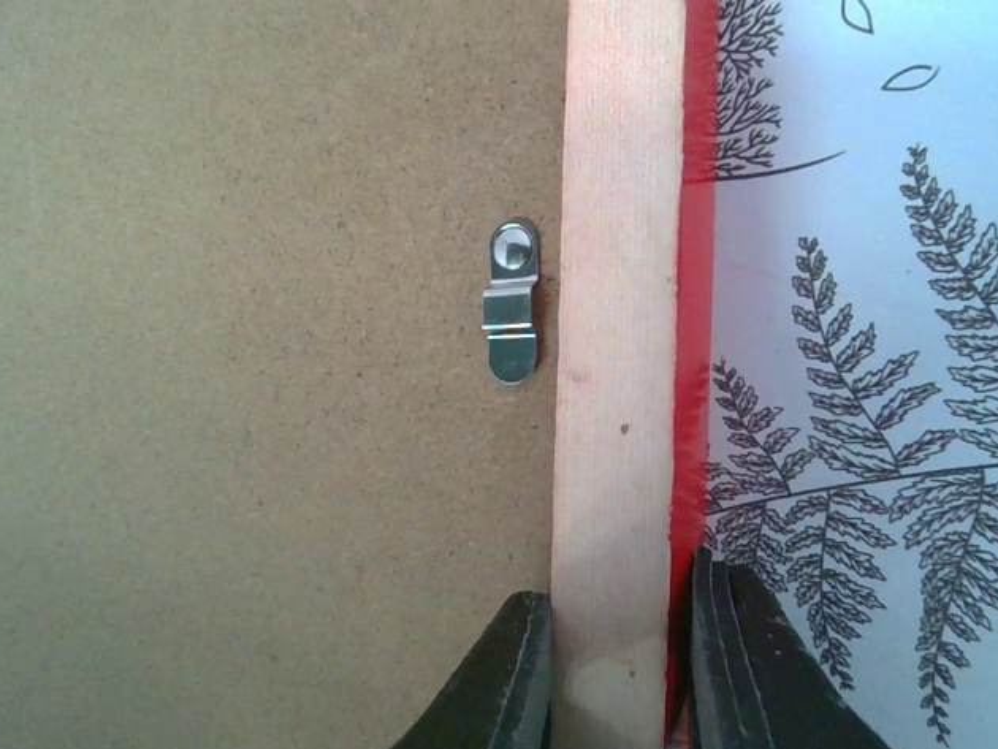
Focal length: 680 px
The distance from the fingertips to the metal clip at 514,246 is 2 inches.
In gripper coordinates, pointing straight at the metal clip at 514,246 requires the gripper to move up.
